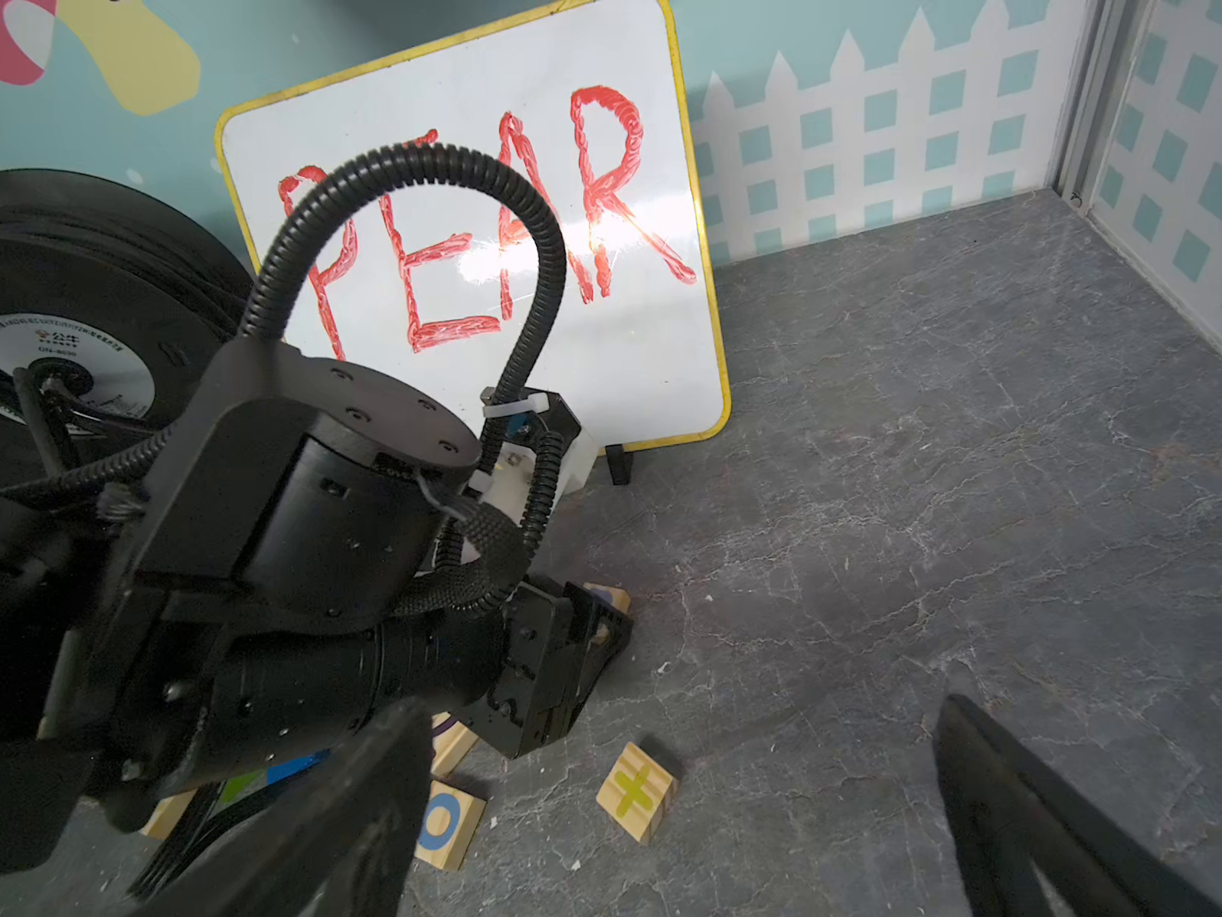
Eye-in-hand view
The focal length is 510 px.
Q1. To bring the plus-sign block at [637, 793] over to the whiteboard at [499, 87], does the robot need to move it down or up in the image?
A1. up

Q2. Does the plus-sign block at [637, 793] span more than 10 mm in width? Return a boolean.
A2. true

